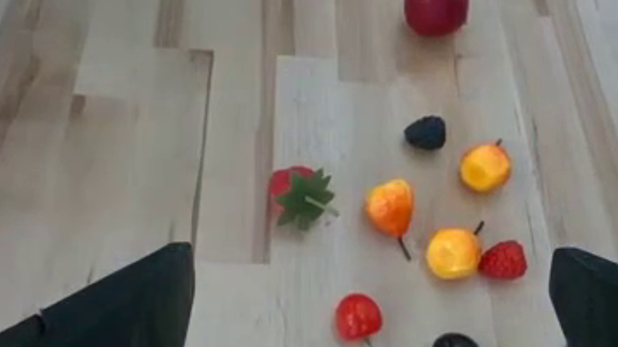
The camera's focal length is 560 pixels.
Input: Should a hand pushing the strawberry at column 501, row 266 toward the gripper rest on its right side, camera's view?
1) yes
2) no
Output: 1) yes
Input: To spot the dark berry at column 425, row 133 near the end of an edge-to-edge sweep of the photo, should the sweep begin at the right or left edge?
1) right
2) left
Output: 2) left
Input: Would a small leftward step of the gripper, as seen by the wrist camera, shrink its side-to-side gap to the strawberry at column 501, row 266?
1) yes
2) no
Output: 2) no
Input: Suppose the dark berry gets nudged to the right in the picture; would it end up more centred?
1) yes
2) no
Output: 2) no
